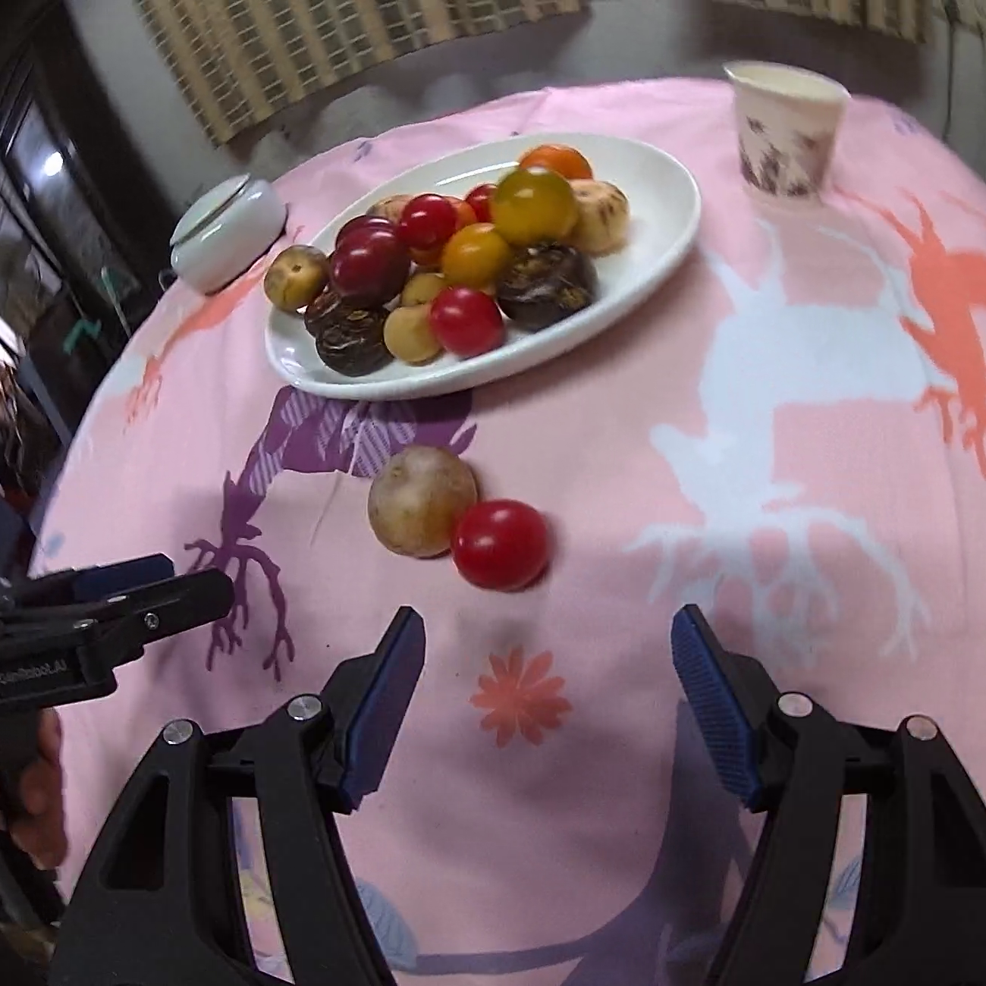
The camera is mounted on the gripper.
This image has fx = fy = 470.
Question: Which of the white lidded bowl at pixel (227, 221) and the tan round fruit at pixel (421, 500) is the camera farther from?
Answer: white lidded bowl

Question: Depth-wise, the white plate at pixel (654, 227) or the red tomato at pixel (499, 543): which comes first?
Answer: red tomato

